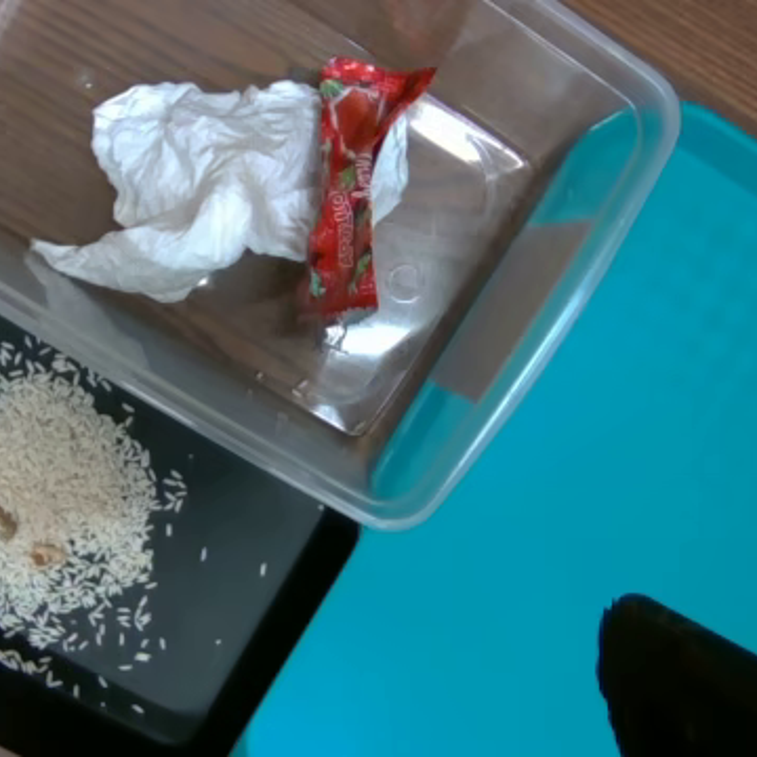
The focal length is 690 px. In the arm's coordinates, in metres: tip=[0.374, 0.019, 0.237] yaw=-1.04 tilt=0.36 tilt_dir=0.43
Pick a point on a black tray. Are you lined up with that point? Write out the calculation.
Black tray: pixel (249, 518)
Where the gripper would land: (259, 430)
Gap right in the picture ≈ -0.004 m
Gap up in the picture ≈ -0.059 m
Picture right, in the arm's axes = (cos(yaw), sin(yaw)) = (cos(-1.04), sin(-1.04)) = (0.506, -0.862)
Picture up, in the arm's axes = (-sin(yaw), cos(yaw)) = (0.862, 0.506)
Move = gap right * picture right + gap up * picture up = -0.004 * (0.506, -0.862) + (-0.059) * (0.862, 0.506) = (-0.053, -0.026) m
Target = tip + move = (0.374, 0.019) + (-0.053, -0.026) = (0.321, -0.007) m
Length of the move = sqrt((-0.053)^2 + (-0.026)^2) = 0.059 m
Lined up (within 0.02 m)? 0.059 >= 0.02, so no
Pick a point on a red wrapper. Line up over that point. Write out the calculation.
Red wrapper: pixel (371, 93)
Where the gripper would land: (259, 430)
Gap right in the picture ≈ 0.048 m
Gap up in the picture ≈ 0.140 m
Picture right, in the arm's axes = (cos(yaw), sin(yaw)) = (cos(-1.04), sin(-1.04)) = (0.506, -0.862)
Picture up, in the arm's axes = (-sin(yaw), cos(yaw)) = (0.862, 0.506)
Move = gap right * picture right + gap up * picture up = 0.048 * (0.506, -0.862) + 0.140 * (0.862, 0.506) = (0.145, 0.029) m
Target = tip + move = (0.374, 0.019) + (0.145, 0.029) = (0.519, 0.048) m
Length of the move = sqrt(0.145^2 + 0.029^2) = 0.148 m
Lined up already (within 0.02 m)? 0.148 >= 0.02, so no
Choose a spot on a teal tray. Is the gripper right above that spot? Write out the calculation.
Teal tray: pixel (711, 474)
Where the gripper would land: (259, 430)
Gap right in the picture ≈ 0.232 m
Gap up in the picture ≈ -0.036 m
Picture right, in the arm's axes = (cos(yaw), sin(yaw)) = (cos(-1.04), sin(-1.04)) = (0.506, -0.862)
Picture up, in the arm's axes = (-sin(yaw), cos(yaw)) = (0.862, 0.506)
Move = gap right * picture right + gap up * picture up = 0.232 * (0.506, -0.862) + (-0.036) * (0.862, 0.506) = (0.086, -0.218) m
Target = tip + move = (0.374, 0.019) + (0.086, -0.218) = (0.460, -0.199) m
Length of the move = sqrt(0.086^2 + (-0.218)^2) = 0.234 m
Lined up (within 0.02 m)? 0.234 >= 0.02, so no
